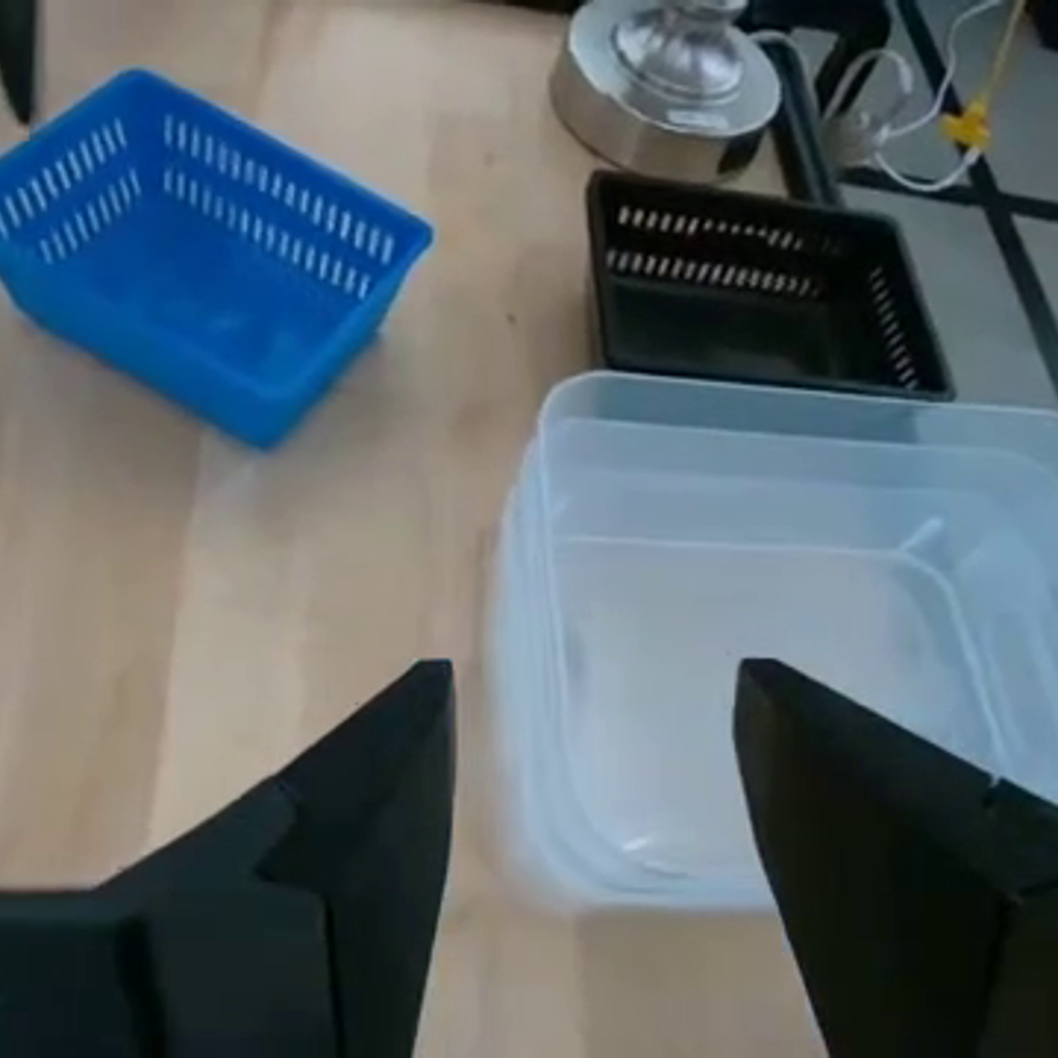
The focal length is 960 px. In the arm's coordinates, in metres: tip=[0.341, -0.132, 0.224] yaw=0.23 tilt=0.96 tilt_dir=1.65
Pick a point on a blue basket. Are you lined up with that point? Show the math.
Blue basket: at (195, 251)
Going straight down, the gripper lands at: (382, 982)
Error right in the image: about -0.107 m
Error up in the image: about 0.294 m
Image right, in the arm's axes = (cos(yaw), sin(yaw)) = (cos(0.23), sin(0.23)) = (0.974, 0.228)
Image up, in the arm's axes = (-sin(yaw), cos(yaw)) = (-0.228, 0.974)
Move = error right * image right + error up * image up = -0.107 * (0.974, 0.228) + 0.294 * (-0.228, 0.974) = (-0.171, 0.262) m
New position = tip + move = (0.341, -0.132) + (-0.171, 0.262) = (0.170, 0.130) m
Length of the move = sqrt((-0.171)^2 + 0.262^2) = 0.313 m
Lined up (within 0.02 m)? 0.313 >= 0.02, so no
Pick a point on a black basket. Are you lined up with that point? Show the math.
Black basket: at (750, 283)
Going straight down, the gripper lands at: (382, 982)
Error right in the image: about 0.157 m
Error up in the image: about 0.320 m
Image right, in the arm's axes = (cos(yaw), sin(yaw)) = (cos(0.23), sin(0.23)) = (0.974, 0.228)
Image up, in the arm's axes = (-sin(yaw), cos(yaw)) = (-0.228, 0.974)
Move = error right * image right + error up * image up = 0.157 * (0.974, 0.228) + 0.320 * (-0.228, 0.974) = (0.080, 0.347) m
New position = tip + move = (0.341, -0.132) + (0.080, 0.347) = (0.421, 0.215) m
Length of the move = sqrt(0.080^2 + 0.347^2) = 0.356 m
Lined up (within 0.02 m)? 0.356 >= 0.02, so no
